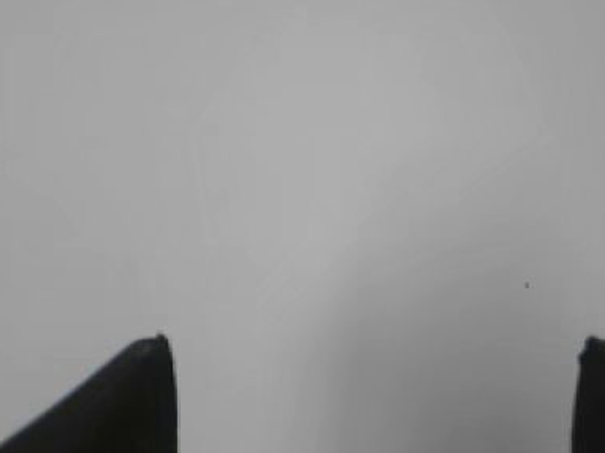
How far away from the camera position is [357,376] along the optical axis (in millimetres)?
360

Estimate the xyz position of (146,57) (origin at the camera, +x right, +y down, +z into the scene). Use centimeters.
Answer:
(-7.6, -8.2, 38.4)

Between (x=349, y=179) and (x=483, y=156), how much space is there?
0.065m

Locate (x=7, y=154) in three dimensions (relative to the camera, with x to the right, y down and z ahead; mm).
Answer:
(-141, -35, 387)

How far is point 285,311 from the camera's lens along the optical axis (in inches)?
14.40

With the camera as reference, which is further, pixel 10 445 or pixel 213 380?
pixel 213 380

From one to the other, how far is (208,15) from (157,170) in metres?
0.080

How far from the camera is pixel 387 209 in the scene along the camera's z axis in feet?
1.194

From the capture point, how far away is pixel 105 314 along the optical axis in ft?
1.229

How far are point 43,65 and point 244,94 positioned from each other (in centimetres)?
9.9

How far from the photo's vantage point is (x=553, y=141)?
1.174 ft

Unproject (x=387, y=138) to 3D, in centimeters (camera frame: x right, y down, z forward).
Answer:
(4.0, -4.2, 36.7)

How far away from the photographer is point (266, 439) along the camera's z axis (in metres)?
0.362

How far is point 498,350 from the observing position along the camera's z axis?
35.4 cm

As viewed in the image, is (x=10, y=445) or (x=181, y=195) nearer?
(x=10, y=445)

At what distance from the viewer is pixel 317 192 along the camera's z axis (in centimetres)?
36.8

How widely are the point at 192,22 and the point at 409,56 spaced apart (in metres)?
0.108

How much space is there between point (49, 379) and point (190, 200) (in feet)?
0.340

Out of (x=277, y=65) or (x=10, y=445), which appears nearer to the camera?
(x=10, y=445)

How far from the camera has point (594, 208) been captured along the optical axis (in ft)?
1.157

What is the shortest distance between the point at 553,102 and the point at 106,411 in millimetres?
310
